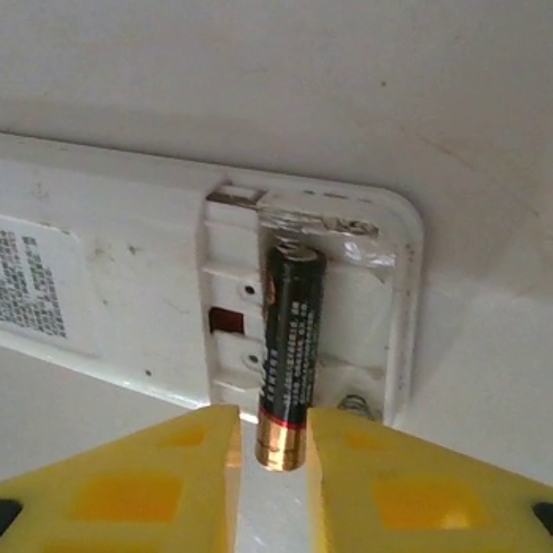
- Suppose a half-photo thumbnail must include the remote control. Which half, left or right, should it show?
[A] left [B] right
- A
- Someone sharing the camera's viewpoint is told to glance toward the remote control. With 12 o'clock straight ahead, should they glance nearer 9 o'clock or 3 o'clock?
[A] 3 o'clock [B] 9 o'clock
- B
